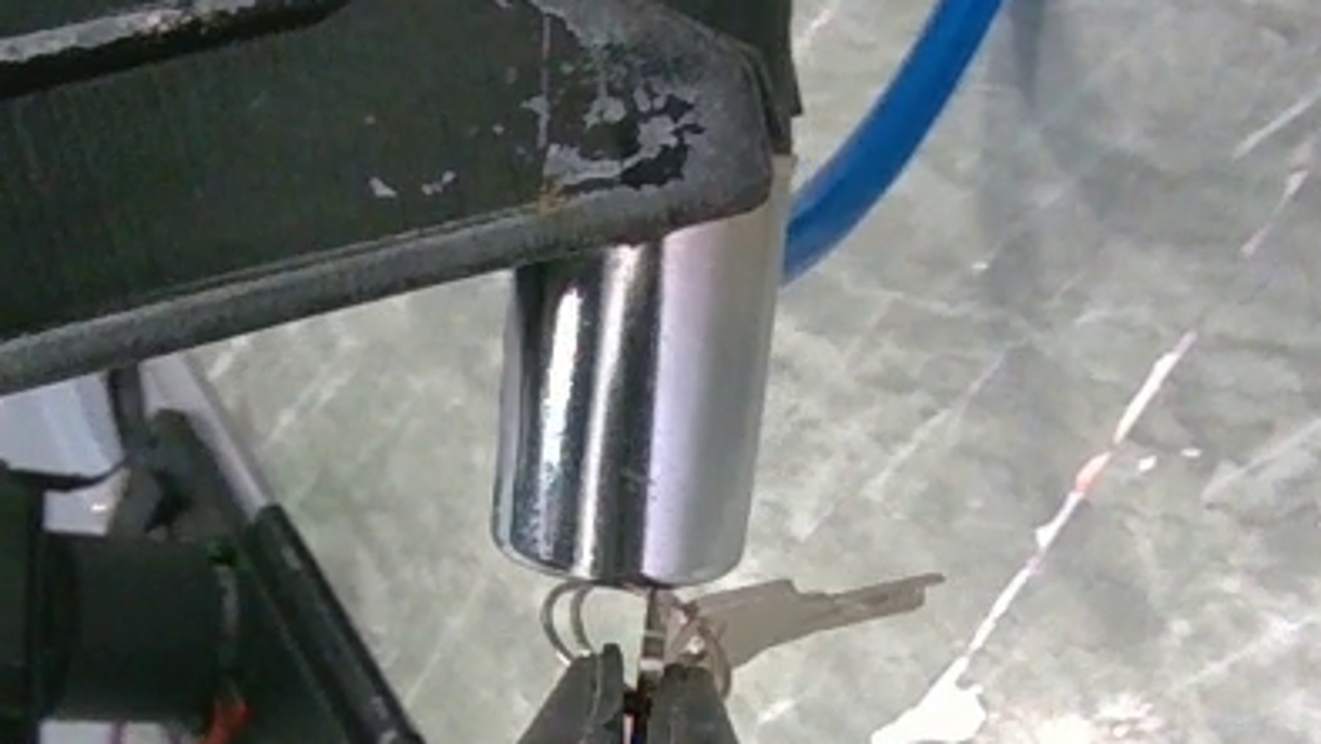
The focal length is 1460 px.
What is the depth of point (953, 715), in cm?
29.8
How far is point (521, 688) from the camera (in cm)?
39.9
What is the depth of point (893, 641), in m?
0.311
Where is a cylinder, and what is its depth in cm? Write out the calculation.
Position in the image: (638, 320)
Edges: (507, 349), (763, 381)
Apparent size = sqrt((763 - 507)^2 + (381 - 349)^2) = 258 px
True size: about 2.3 cm
Distance = focal length * true size / apparent size = 1460 * 2.3 / 258 = 13.0 cm
